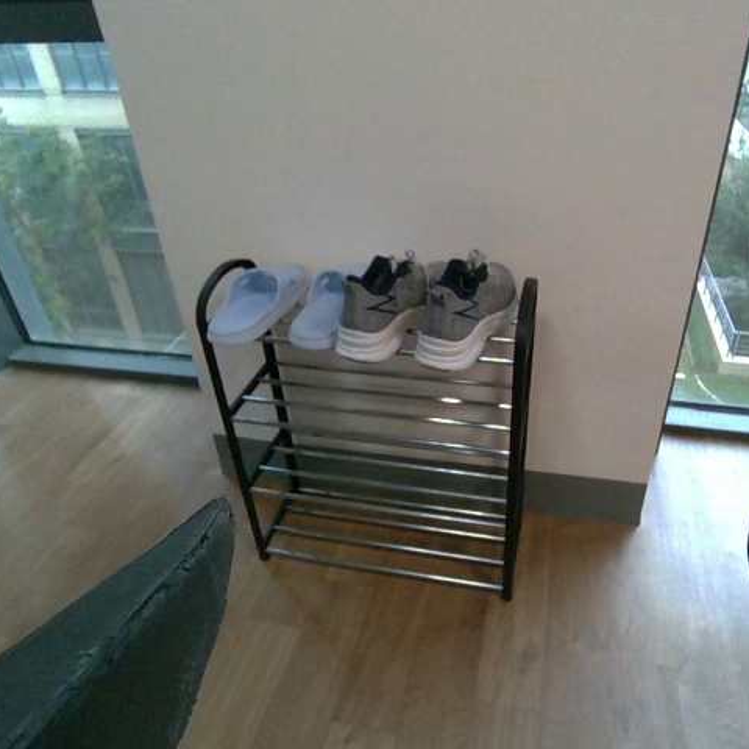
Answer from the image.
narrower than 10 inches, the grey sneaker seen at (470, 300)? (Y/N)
Y

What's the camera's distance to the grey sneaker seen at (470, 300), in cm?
The camera is separated from the grey sneaker seen at (470, 300) by 84.6 centimeters.

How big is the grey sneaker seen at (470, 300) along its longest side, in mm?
The longest measurement of the grey sneaker seen at (470, 300) is around 176 millimeters.

